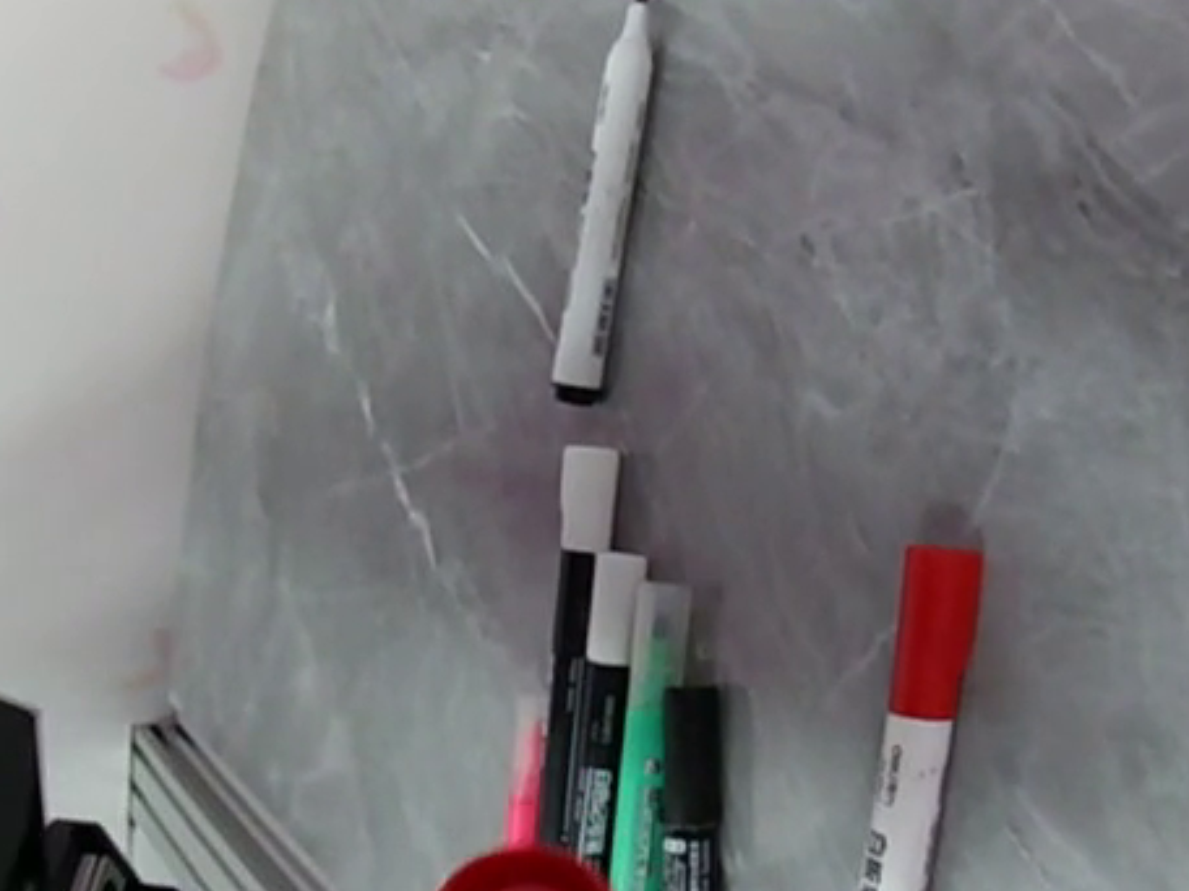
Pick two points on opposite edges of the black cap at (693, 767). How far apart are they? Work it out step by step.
Actual span ≈ 3.8 cm
Endpoints: (693, 686), (693, 827)
Span in the image = 827 - 686 = 141 px
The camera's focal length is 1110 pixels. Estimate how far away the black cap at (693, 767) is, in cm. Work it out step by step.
Depth = focal length · actual span / span in the image = 1110 · 3.8 / 141 = 29.9 cm
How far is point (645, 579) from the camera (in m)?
0.324
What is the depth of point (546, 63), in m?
0.374
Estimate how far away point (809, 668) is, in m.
0.278
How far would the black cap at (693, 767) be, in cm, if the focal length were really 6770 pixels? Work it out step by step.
Depth = focal length · actual span / span in the image = 6770 · 3.8 / 141 = 182.5 cm
